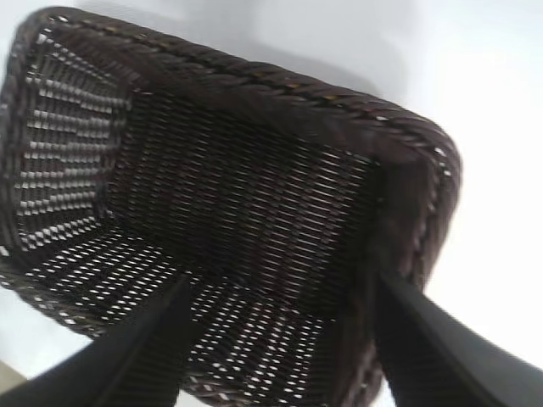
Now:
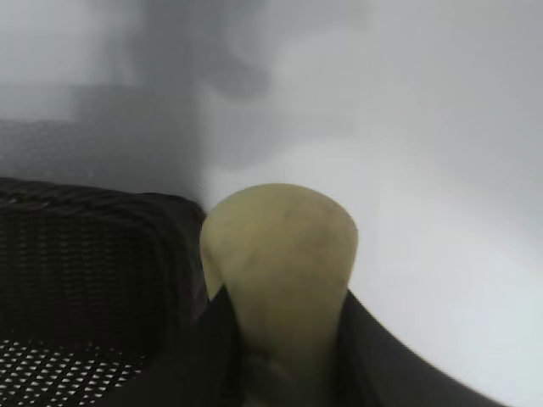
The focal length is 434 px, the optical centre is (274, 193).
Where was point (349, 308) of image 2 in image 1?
on the gripper
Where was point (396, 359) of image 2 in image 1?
on the gripper
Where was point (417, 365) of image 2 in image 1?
on the gripper
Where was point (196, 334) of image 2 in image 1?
on the gripper
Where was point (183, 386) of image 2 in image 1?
on the gripper
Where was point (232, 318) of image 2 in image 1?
on the gripper
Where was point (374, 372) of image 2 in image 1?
on the gripper
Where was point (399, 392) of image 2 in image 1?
on the gripper
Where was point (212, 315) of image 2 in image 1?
on the gripper
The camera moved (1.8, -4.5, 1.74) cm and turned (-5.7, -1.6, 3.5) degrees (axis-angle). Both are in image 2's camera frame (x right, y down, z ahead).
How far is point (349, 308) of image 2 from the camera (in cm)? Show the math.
Match in image 1: it moves with the camera, so can't triangulate
Depth by eye ≈ 9.6 cm
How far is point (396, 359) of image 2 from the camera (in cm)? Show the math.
Match in image 1: it moves with the camera, so can't triangulate
Depth by eye ≈ 7.6 cm
